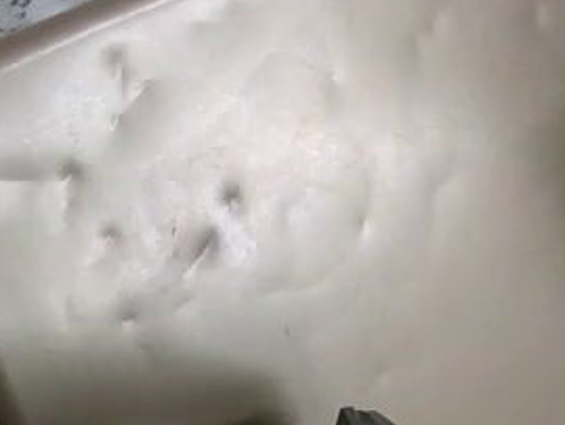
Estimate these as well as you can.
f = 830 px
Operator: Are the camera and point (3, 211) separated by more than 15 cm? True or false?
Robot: False.
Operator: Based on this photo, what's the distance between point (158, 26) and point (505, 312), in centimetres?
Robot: 9.4 cm.
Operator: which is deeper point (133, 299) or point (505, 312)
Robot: Point (505, 312).
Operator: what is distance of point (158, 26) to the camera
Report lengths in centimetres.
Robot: 13.2 cm.
